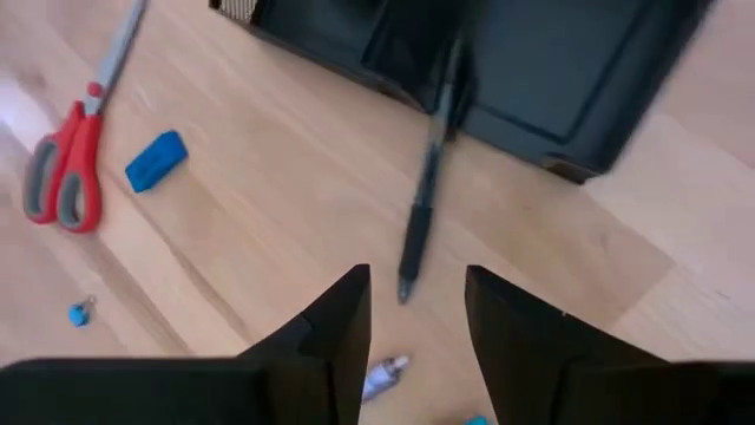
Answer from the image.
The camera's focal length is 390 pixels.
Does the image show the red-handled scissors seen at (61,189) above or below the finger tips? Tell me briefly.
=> In the image, the red-handled scissors seen at (61,189) is above the finger tips.
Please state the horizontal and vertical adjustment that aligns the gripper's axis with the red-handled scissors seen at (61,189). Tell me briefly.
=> Move the gripper 24.5 cm left and 2.5 cm down.
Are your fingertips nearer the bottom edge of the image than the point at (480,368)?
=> No.
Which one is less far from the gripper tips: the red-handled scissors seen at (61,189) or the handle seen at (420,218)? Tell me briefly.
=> closer: the handle
